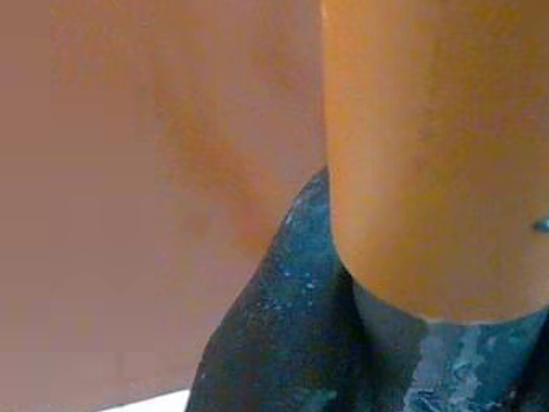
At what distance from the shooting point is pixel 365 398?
72 millimetres

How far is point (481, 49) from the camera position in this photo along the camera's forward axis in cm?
5.3

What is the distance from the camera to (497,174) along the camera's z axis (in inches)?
2.33

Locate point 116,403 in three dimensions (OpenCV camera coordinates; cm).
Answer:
(-19.7, 24.9, 89.8)

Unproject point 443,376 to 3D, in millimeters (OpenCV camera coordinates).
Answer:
(18, 18, 68)

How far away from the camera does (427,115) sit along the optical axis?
59 mm

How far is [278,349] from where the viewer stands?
0.063 meters

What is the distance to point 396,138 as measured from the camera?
0.061 m

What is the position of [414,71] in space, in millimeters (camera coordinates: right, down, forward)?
(12, -12, 57)

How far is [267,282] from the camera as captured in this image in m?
0.070

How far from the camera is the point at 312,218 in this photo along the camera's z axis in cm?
7.5

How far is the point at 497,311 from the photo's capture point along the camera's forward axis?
6.1 cm
